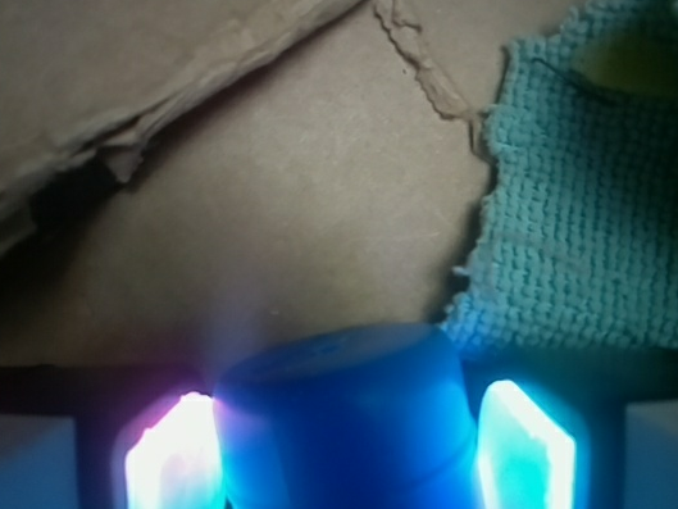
If I'm looking through this camera, how far away is the surface at (x=440, y=64)?
8.9 cm

What distance separates the surface at (x=282, y=228) from the camera?
8.7 cm

Can you tell how far the surface at (x=460, y=191) is from the camera?
9.3 cm

Range to the surface at (x=376, y=49)?
8.8 cm

If you stretched a string from the surface at (x=479, y=172) straight to the surface at (x=332, y=275), how long would it be?
4.0 cm

